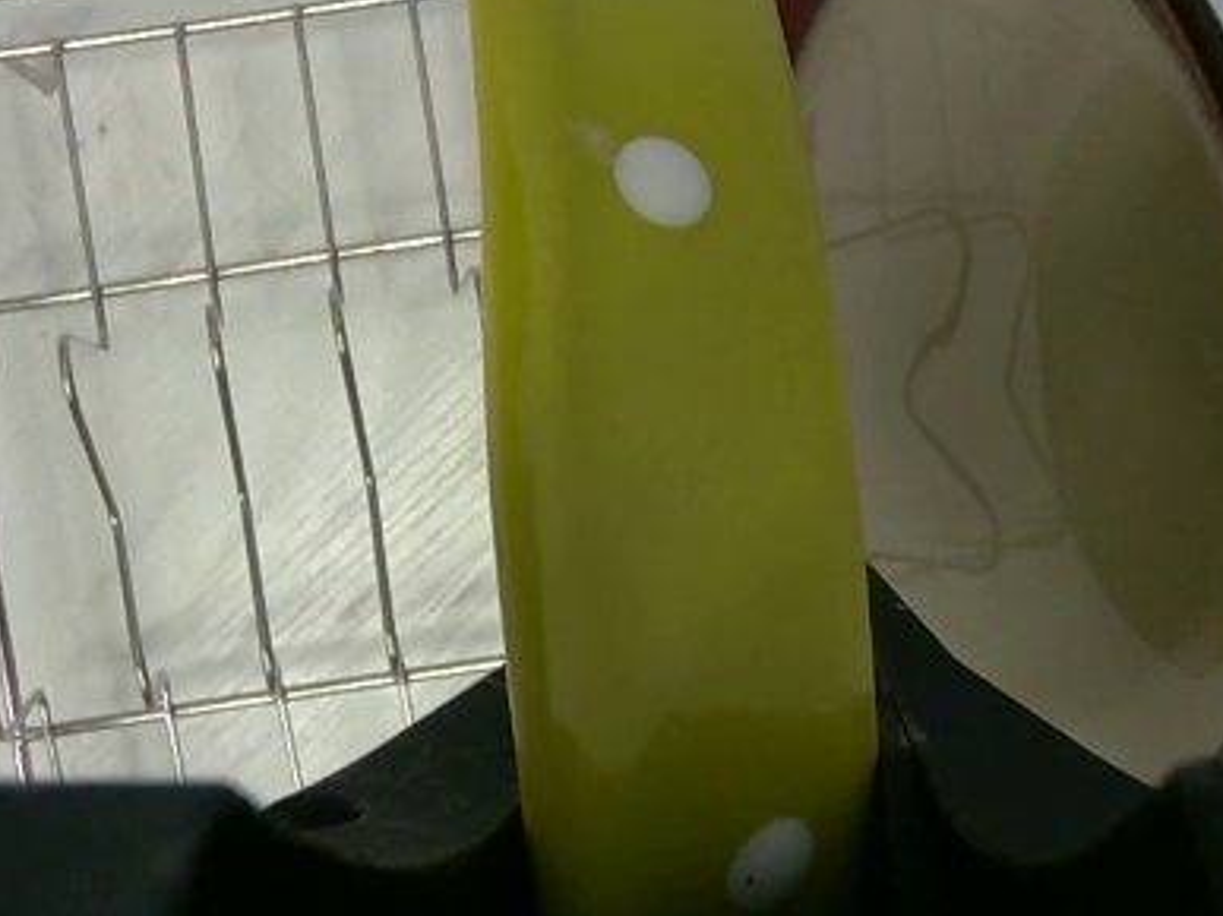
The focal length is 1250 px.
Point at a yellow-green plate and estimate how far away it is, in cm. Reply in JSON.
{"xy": [658, 383], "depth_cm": 8.2}
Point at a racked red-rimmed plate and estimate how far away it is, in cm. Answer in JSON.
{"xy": [1066, 289], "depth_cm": 19.0}
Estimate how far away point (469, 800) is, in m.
0.077
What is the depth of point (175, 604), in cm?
33.8
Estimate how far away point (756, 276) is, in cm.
8.7
